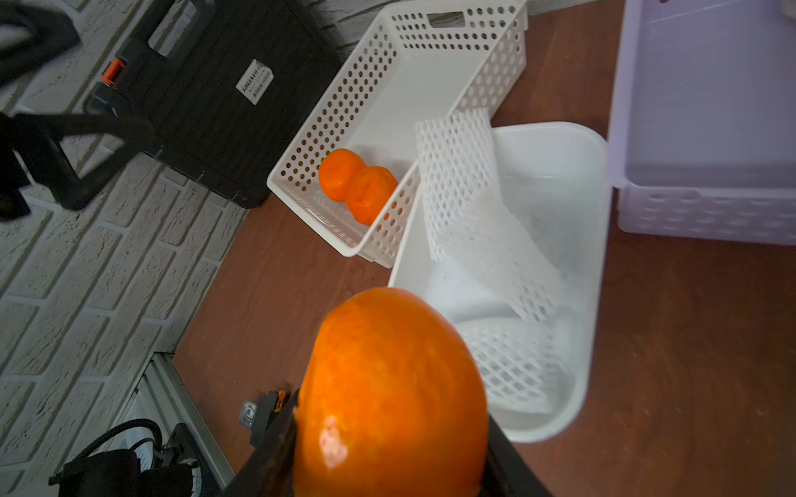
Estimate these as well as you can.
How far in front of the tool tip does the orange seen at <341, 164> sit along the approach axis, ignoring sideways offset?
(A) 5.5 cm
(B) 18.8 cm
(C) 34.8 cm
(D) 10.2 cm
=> (C)
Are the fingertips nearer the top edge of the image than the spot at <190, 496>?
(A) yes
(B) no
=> (A)
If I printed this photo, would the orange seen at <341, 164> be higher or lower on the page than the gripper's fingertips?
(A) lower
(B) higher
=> (B)
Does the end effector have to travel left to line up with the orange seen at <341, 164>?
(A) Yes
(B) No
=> (A)
